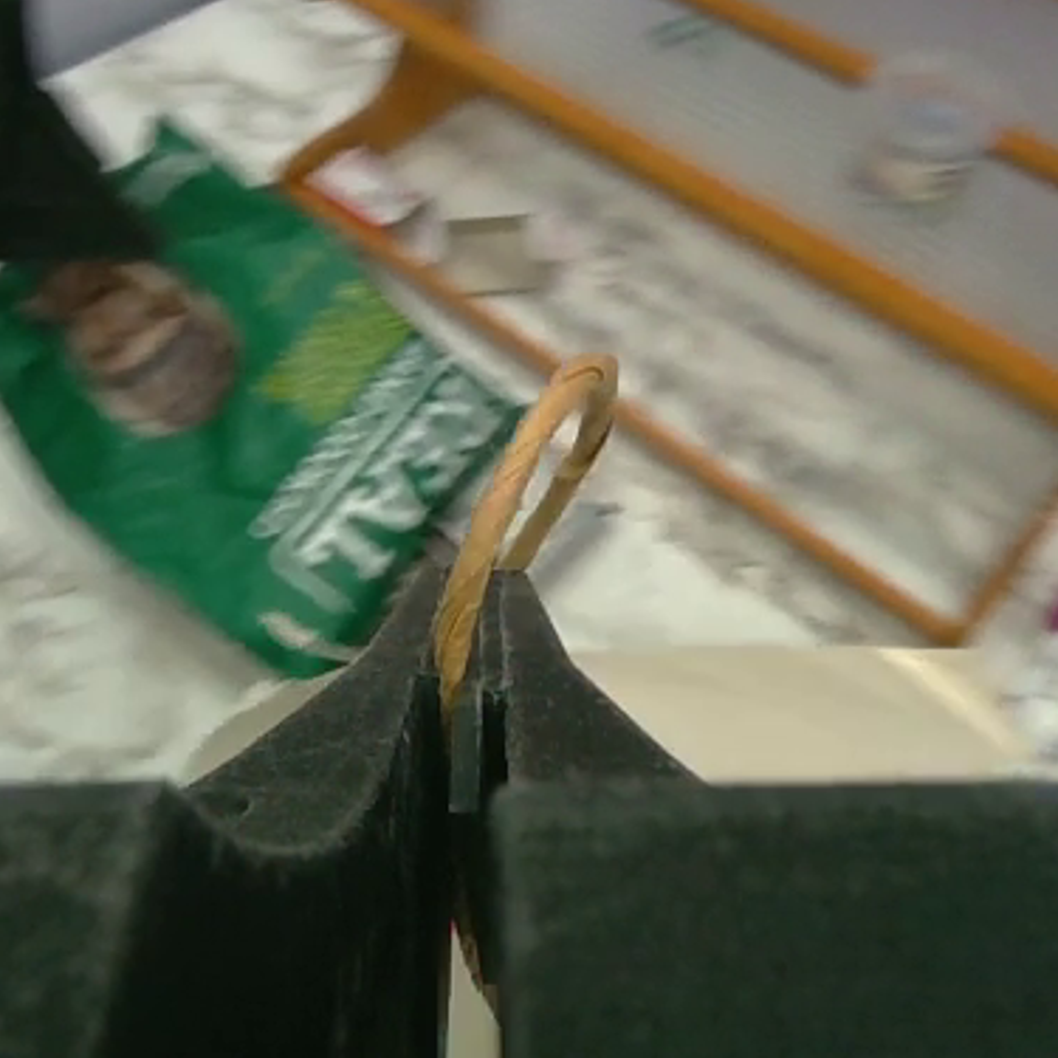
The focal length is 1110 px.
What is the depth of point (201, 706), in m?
0.532
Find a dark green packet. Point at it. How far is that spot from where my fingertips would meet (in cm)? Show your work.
Where the fingertips would meet: at (470, 584), depth ≈ 14.9 cm
Dark green packet: at (280, 514), depth ≈ 49.7 cm
Ahead = object depth - fingertip depth = 49.7 - 14.9 = 34.8 cm
Right of the fingertips ≈ -10.1 cm
Down from the fingertips ≈ 1.2 cm
Distance = sqrt(ahead^2 + right^2 + down^2) = sqrt(34.8^2 + (-10.1)^2 + 1.2^2) = 36.3 cm
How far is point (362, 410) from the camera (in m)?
0.522
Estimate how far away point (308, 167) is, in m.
0.706
